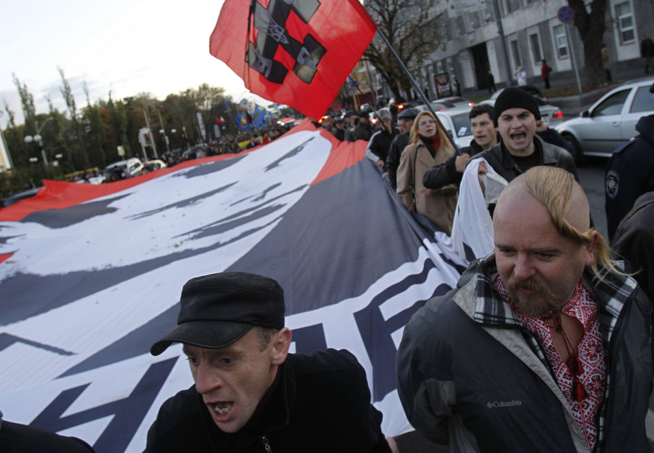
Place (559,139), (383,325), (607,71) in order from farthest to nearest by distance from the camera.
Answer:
(607,71) → (559,139) → (383,325)

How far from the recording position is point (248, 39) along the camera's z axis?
4.75 meters

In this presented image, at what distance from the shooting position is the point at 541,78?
115ft

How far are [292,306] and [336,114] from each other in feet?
78.5

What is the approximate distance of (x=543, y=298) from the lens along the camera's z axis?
1657mm

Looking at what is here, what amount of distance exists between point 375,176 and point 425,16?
95.1 ft

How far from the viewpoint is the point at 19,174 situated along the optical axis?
1796 inches

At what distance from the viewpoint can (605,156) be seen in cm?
1059

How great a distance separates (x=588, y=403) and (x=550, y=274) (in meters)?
0.44

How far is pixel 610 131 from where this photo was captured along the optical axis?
33.0 ft

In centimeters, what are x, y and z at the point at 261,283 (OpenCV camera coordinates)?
(-22, 19, 184)

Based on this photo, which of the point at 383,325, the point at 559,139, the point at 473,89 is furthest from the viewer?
the point at 473,89

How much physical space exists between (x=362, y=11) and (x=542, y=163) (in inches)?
78.4

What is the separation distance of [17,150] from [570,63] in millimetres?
64408

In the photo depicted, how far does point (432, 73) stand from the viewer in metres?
53.1

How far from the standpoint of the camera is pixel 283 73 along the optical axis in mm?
4812

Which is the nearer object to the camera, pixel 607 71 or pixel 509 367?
pixel 509 367

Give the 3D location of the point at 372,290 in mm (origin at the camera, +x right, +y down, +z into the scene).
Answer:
(344, 479, 4043)

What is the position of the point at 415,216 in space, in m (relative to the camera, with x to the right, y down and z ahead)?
(0.82, -0.09, 5.01)

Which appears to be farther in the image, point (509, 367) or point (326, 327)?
point (326, 327)

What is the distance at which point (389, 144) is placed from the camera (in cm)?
758

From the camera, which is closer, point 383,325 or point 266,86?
point 383,325

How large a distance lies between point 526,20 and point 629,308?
37.6 metres
